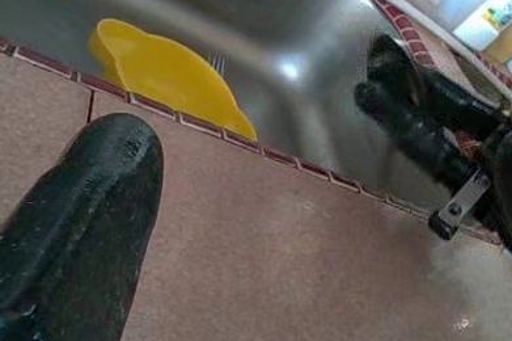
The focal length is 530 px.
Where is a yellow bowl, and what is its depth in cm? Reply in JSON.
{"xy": [168, 71], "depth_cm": 40.5}
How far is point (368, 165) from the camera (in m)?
0.49
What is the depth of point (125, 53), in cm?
37.5
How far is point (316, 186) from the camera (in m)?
0.23
